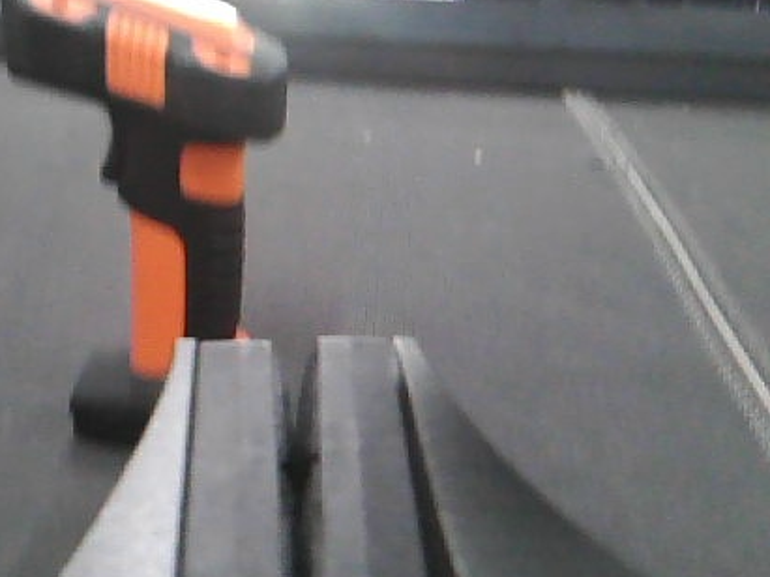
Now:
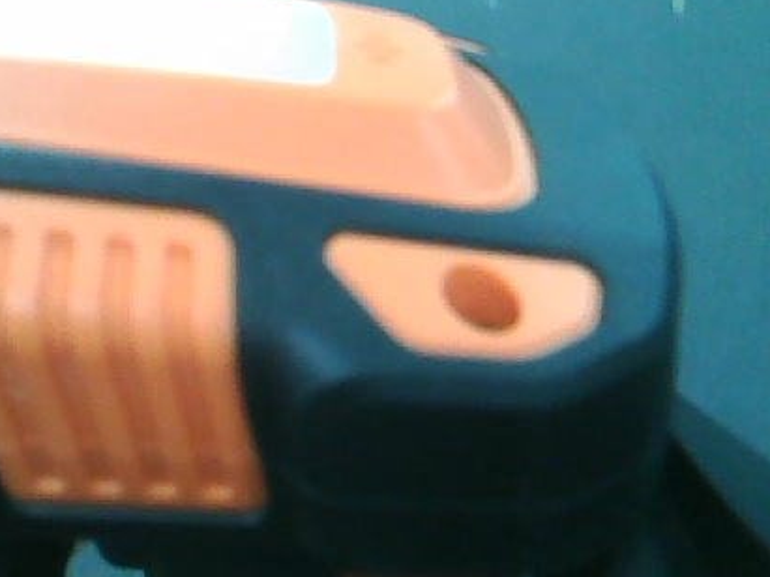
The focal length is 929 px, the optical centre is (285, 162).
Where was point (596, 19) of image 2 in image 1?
[425, 156]
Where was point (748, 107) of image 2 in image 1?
[486, 207]
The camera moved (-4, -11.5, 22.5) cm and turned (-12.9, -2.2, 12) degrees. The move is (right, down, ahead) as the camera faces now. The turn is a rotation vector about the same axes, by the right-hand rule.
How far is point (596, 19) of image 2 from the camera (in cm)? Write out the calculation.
In image 1: (425, 156)
Lens distortion: small
Corrected for the turn = (425, 156) rotated by (12.9, 2.2, -12) degrees = (440, -91)
Shift in x = 440 - 596 = -156 px
Pixels from centre = 440 - 285 = 155 px
Depth = (focal length * move right - pixels from centre * move ahead) / shift = (929 * (-4) - 155 * 22.5) / (-156) = (-3716 - 3487.5) / (-156) = -7203.5 / (-156) = 46.2 cm
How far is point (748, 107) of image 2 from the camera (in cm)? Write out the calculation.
In image 1: (486, 207)
Lens distortion: small
Corrected for the turn = (486, 207) rotated by (12.9, 2.2, -12) degrees = (511, -51)
Shift in x = 511 - 748 = -237 px
Pixels from centre = 511 - 285 = 226 px
Depth = (focal length * move right - pixels from centre * move ahead) / shift = (929 * (-4) - 226 * 22.5) / (-237) = (-3716 - 5085) / (-237) = -8801 / (-237) = 37.1 cm
